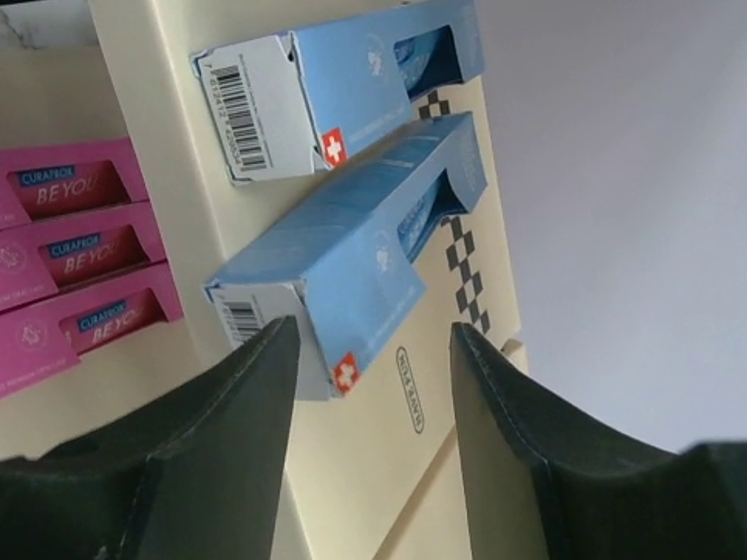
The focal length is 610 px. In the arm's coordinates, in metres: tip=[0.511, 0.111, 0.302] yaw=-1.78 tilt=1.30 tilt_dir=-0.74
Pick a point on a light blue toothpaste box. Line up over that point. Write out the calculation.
Light blue toothpaste box: at (333, 266)
Going straight down, the gripper lands at: (327, 335)
Offset right in the picture ≈ 0.001 m
Offset up in the picture ≈ 0.018 m
Picture right, in the arm's axes = (cos(yaw), sin(yaw)) = (cos(-1.78), sin(-1.78)) = (-0.208, -0.978)
Picture up, in the arm's axes = (-sin(yaw), cos(yaw)) = (0.978, -0.208)
Move = offset right · picture right + offset up · picture up = 0.001 · (-0.208, -0.978) + 0.018 · (0.978, -0.208) = (0.017, -0.005) m
New position = tip + move = (0.511, 0.111) + (0.017, -0.005) = (0.528, 0.106) m
Distance to move = √(0.017² + (-0.005)²) = 0.018 m
Lined up to begin with (within 0.02 m)? 0.018 < 0.02, so yes
